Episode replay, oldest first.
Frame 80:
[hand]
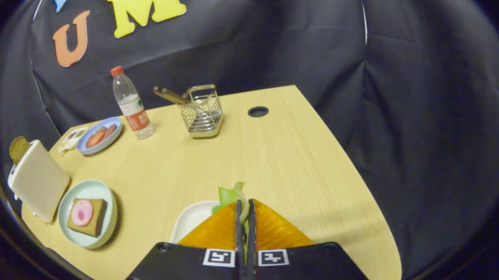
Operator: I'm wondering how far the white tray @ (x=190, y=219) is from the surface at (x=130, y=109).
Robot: approx 14.1 inches
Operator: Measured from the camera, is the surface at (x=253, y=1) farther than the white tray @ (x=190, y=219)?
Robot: yes
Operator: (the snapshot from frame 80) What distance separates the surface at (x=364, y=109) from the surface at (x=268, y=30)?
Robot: ~22.8 inches
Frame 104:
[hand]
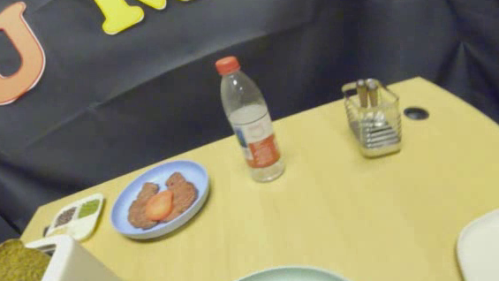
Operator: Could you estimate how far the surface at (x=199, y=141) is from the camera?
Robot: It's 31.5 inches away.
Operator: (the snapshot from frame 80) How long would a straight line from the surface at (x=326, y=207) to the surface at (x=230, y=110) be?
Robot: I get 15.8 inches.
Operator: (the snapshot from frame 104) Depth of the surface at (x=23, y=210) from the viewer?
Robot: Approximately 28.6 inches.
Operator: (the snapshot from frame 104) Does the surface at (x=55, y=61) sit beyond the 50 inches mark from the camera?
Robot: no
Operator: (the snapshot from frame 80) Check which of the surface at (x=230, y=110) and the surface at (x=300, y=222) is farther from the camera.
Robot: Looks like the surface at (x=230, y=110).
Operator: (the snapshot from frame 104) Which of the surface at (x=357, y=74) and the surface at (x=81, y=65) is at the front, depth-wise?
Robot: The surface at (x=81, y=65), it seems.
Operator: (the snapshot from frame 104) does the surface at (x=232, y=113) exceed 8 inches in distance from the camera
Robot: yes
